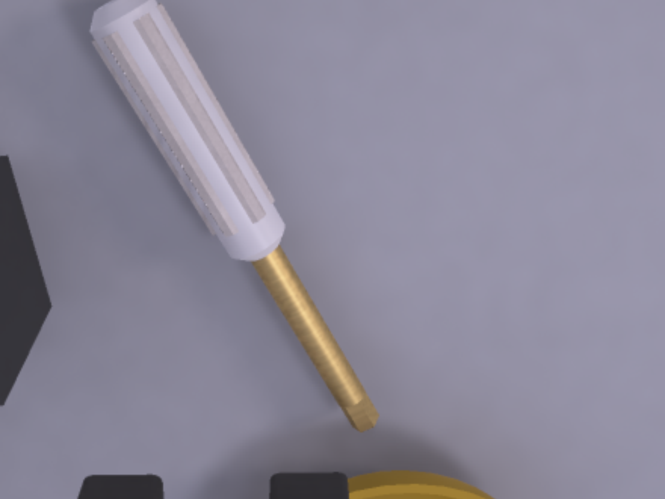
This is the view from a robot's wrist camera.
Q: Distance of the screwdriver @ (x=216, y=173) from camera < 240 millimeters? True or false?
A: true
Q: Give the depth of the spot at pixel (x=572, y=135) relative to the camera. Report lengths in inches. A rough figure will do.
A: around 8 inches
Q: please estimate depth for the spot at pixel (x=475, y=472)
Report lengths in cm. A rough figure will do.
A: around 24 centimeters
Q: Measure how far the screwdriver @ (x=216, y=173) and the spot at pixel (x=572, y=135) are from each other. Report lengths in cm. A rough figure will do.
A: around 9 centimeters
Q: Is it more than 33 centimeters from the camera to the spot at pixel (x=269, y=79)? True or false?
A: false
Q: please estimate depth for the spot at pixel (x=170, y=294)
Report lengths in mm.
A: around 211 millimeters
